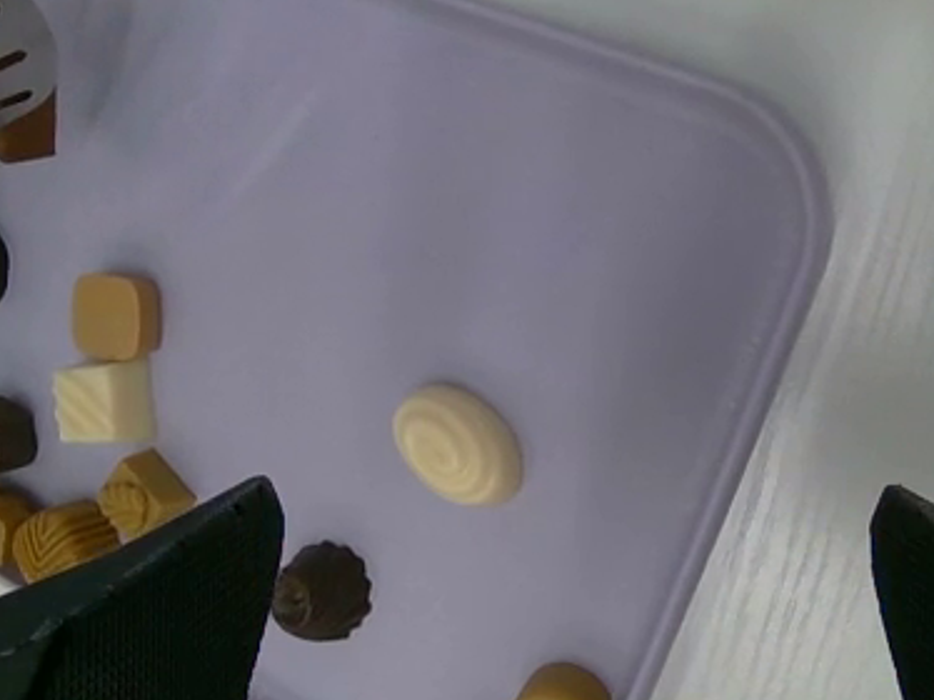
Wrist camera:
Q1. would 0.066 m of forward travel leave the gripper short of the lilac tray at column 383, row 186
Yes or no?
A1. yes

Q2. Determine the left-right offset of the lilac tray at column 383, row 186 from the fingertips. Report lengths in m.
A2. Maybe 0.055 m left.

